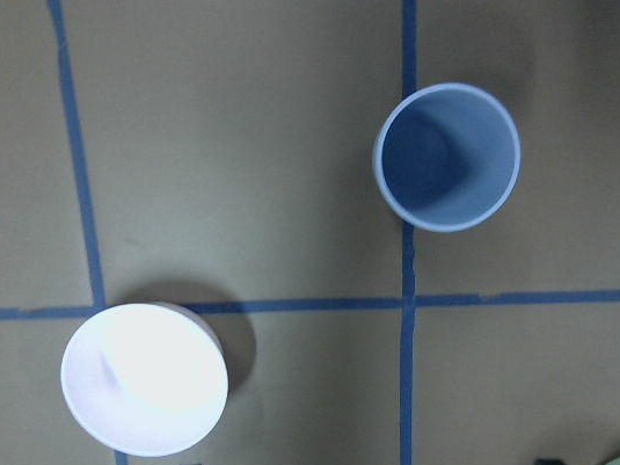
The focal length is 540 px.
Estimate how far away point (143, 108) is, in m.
0.430
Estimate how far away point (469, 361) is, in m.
0.450
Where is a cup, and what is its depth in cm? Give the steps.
Pixel: (143, 373)
Edges: (144, 304), (144, 455)
Size in the image = 455 - 304 = 151 px
True size ≈ 12.2 cm
Depth = focal length · true size / size in the image = 540 · 12.2 / 151 = 43.6 cm
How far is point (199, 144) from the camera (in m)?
0.434
